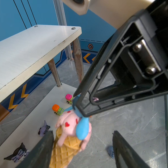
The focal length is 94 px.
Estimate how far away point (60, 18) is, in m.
0.670
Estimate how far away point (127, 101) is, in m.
0.082
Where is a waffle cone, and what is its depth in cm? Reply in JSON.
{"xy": [66, 148], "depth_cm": 8.5}
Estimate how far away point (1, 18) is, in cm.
41.3
